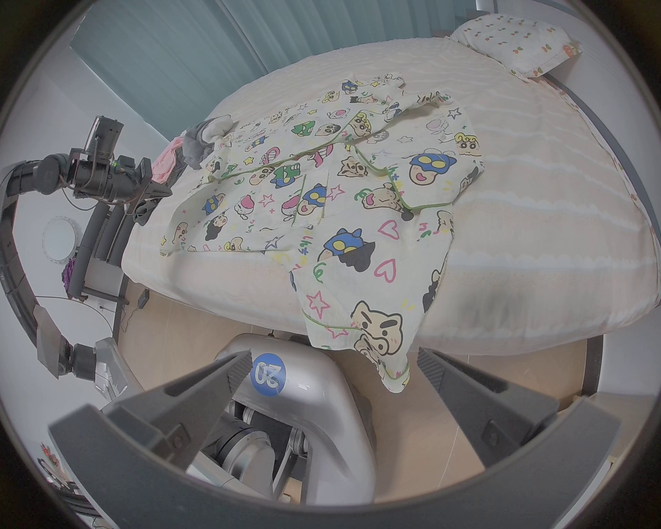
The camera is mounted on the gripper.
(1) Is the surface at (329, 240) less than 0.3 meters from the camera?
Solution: yep
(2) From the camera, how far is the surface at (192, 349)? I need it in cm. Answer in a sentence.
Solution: The camera is separated from the surface at (192, 349) by 77.5 centimeters.
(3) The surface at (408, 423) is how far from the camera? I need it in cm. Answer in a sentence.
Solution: The surface at (408, 423) lies at roughly 40.9 centimeters from the camera.
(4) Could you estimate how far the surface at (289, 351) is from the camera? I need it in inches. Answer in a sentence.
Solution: Seen from the camera, the surface at (289, 351) lies at a depth of 14.8 inches.
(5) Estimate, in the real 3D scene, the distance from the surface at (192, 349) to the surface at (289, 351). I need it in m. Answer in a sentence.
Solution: The segment joining the surface at (192, 349) and the surface at (289, 351) has a length of 0.814 meters.
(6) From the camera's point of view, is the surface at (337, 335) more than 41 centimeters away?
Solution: nope
